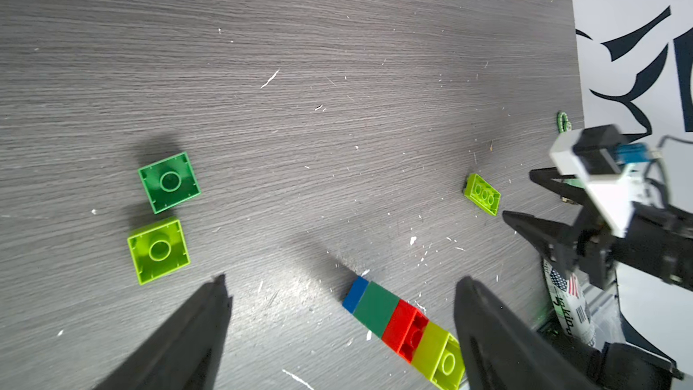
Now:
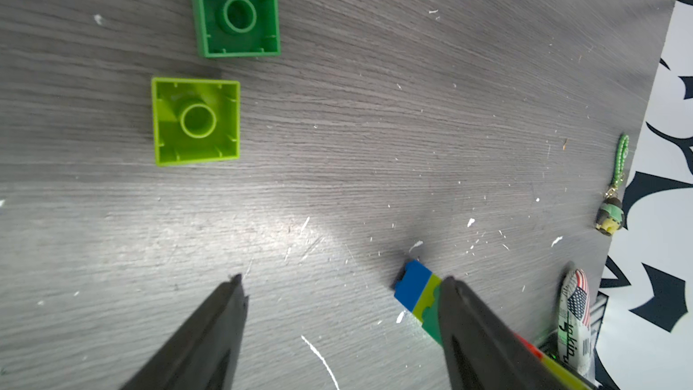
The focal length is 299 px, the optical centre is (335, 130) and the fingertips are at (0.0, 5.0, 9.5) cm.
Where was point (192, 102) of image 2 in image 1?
[154, 240]
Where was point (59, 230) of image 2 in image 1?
[96, 338]
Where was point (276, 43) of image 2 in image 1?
[197, 187]
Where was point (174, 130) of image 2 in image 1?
[147, 260]
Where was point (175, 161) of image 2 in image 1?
[151, 279]
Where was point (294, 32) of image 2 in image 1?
[215, 167]
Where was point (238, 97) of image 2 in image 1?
[181, 227]
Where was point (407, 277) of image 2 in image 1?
[364, 301]
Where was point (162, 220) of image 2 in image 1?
[157, 314]
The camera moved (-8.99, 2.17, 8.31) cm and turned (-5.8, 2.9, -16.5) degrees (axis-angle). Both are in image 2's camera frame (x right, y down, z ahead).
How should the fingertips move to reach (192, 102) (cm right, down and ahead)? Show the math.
Match in image 1: (154, 240)
Lens distortion: small
Without the rotation = (154, 240) rotated by (5.8, -2.9, 16.5) degrees = (117, 152)
Disparity in x = 117 - 192 = -75 px
Pixels from centre = 117 - 335 = -218 px
Depth = (focal length · move right - pixels from centre · move ahead) / disparity = (299 · (-8.99) - (-218) · 8.31) / (-75) = (-2688.01 - (-1811.58)) / (-75) = -876.43 / (-75) = 11.7 cm
Right of the camera = (x - centre x) · depth / focal length = (192 - 335) · 11.7 / 299 = -5.6 cm
Down from the camera = (y - centre y) · depth / focal length = (102 - 130) · 11.7 / 299 = -1.1 cm
From the fingertips = (right, down, depth) - fingertips = (-5.6, -1.1, 11.7) - (0.0, 5.0, 9.5) = (-5.6, -6.1, 2.2) cm
Would closing now pinch that exact spot? no
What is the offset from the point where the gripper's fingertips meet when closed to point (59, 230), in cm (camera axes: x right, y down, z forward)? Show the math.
Match in image 1: (96, 338)
Lens distortion: small, but non-square pixels can throw off triangulation
Depth ≈ 12.0 cm
Right of the camera ≈ -11.1 cm
Down from the camera ≈ 3.8 cm
From the fingertips = (right, down, depth) - fingertips = (-11.1, 3.8, 12.0) - (0.0, 5.0, 9.5) = (-11.1, -1.2, 2.5) cm
Would closing now pinch that exact spot? no
